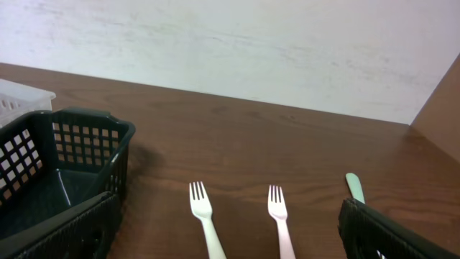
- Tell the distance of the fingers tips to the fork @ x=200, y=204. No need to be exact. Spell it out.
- twenty-two centimetres
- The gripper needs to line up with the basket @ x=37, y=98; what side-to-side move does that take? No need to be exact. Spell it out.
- left twenty-five centimetres
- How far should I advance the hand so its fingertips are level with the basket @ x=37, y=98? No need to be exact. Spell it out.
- twenty-two centimetres
